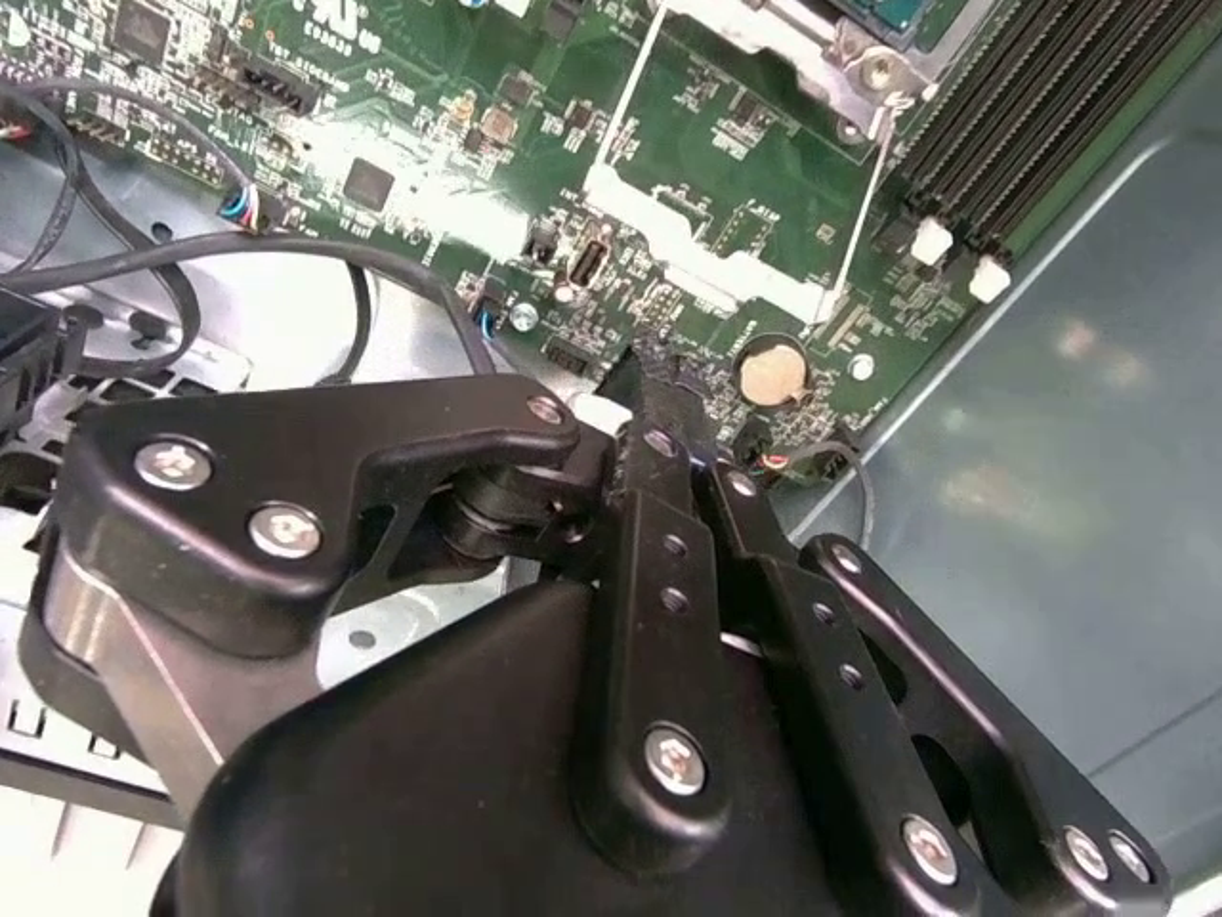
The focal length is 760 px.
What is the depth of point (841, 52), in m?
0.175
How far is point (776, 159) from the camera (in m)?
0.193
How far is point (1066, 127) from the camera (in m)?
0.187
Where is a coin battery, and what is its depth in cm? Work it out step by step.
Position in the image: (772, 367)
Edge pixels: (734, 371), (810, 371)
Apparent span = 810 - 734 = 76 px
Physical span ≈ 2.2 cm
Distance = focal length × physical span / apparent span = 760 × 2.2 / 76 = 22.0 cm
